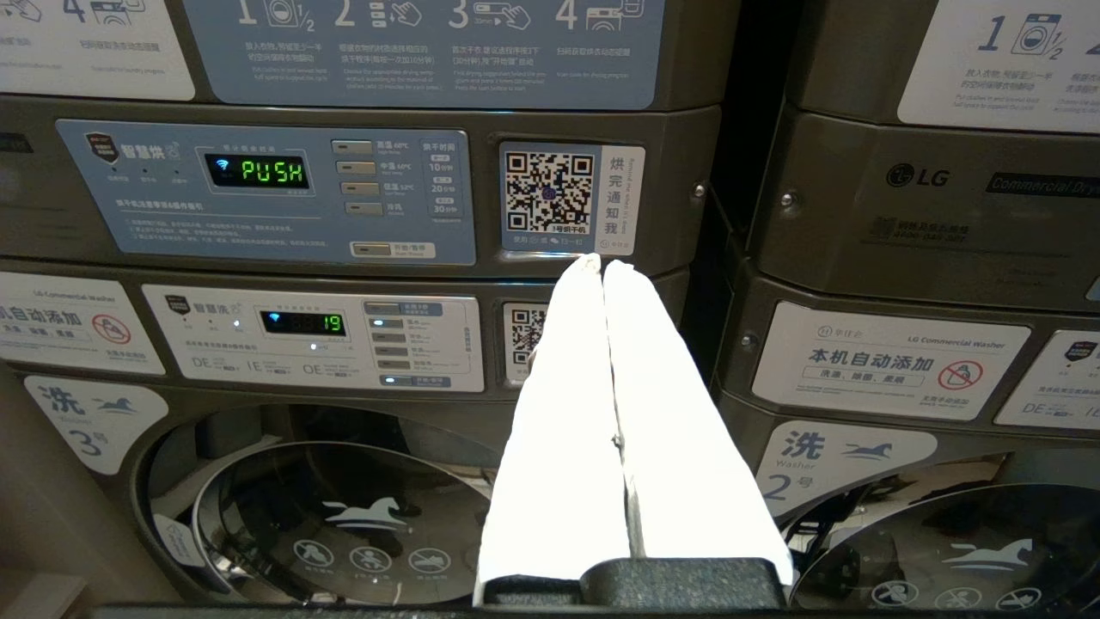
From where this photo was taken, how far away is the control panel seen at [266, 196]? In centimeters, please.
About 40.1 cm.
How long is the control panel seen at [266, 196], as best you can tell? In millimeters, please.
About 280 mm.
